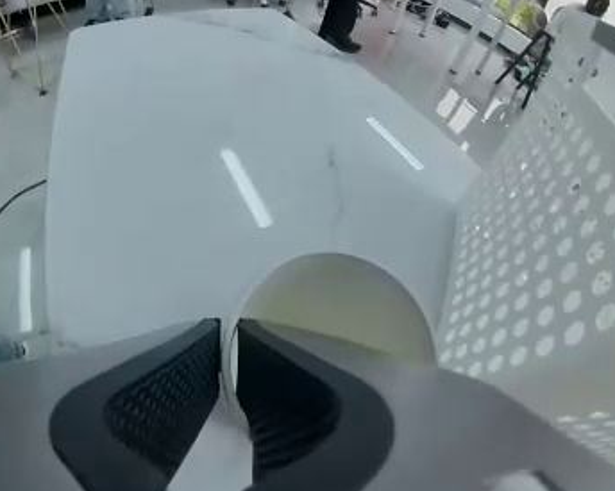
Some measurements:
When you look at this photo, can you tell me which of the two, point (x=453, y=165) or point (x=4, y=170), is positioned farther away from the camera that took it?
point (x=4, y=170)
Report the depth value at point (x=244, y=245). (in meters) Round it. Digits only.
0.22
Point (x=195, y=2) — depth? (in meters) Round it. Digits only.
1.55
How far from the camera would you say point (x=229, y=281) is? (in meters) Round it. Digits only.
0.20
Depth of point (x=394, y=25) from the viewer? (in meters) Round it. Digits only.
2.05
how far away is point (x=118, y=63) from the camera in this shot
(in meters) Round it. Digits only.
0.28
